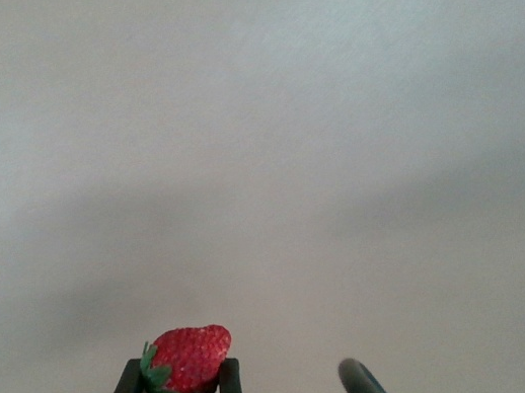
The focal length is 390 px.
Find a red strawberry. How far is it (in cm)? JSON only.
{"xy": [181, 362], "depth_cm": 14.3}
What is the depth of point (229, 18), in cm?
31.4
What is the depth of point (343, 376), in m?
0.11
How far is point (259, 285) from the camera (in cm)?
37.6
